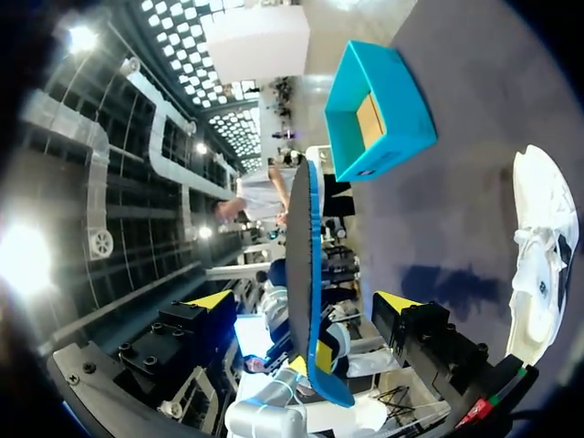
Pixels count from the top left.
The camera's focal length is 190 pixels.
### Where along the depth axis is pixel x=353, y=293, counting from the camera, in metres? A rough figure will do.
3.4 metres.

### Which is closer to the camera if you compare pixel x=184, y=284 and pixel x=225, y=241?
Pixel x=184, y=284.

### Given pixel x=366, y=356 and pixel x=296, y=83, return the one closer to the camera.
Pixel x=366, y=356.

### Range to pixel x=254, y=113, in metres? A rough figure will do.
5.8 metres.

